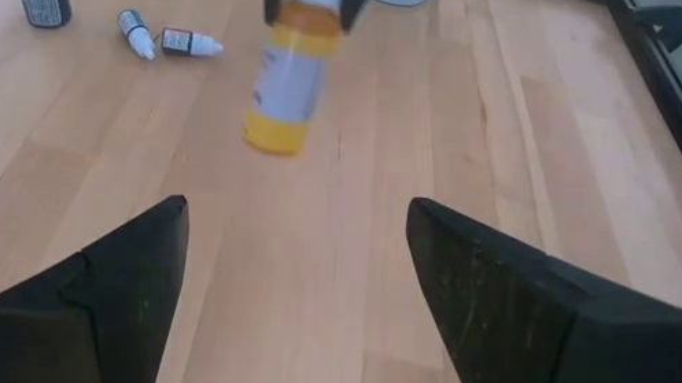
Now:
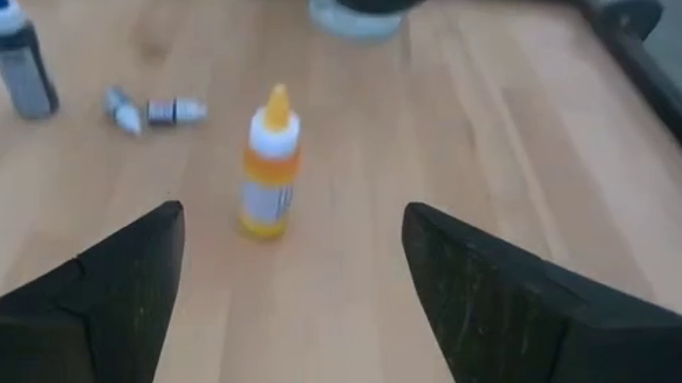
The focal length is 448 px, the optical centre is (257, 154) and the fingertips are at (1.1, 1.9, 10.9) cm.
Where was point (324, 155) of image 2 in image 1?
[336, 120]
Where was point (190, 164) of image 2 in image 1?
[199, 101]
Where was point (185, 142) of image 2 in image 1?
[198, 77]
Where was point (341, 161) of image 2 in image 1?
[352, 126]
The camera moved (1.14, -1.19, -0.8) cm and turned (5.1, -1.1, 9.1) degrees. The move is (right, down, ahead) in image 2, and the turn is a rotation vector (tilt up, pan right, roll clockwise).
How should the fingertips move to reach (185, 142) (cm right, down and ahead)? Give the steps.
Same point in image 1: (198, 77)
Lens distortion: small
Without the rotation = (198, 77) rotated by (-5.1, 1.1, -9.1) degrees = (199, 127)
Disparity in y = 127 - 142 = -15 px
Pixels from centre = 127 - 154 = -27 px
Depth = (focal length × move down - pixels from centre × move ahead) / disparity = (448 × (-1.19) - (-27) × (-0.8)) / (-15) = (-533.12 - 21.6) / (-15) = -554.72 / (-15) = 37.0 cm
Right of the camera = (x - centre x) × depth / focal length = (185 - 257) × 37.0 / 448 = -5.9 cm
Down from the camera = (y - centre y) × depth / focal length = (142 - 154) × 37.0 / 448 = -1.0 cm
From the fingertips = (right, down, depth) - fingertips = (-5.9, -1.0, 37.0) - (1.1, 1.9, 10.9) = (-7.0, -2.9, 26.1) cm
If I closed now, would that point be between the fingertips? no
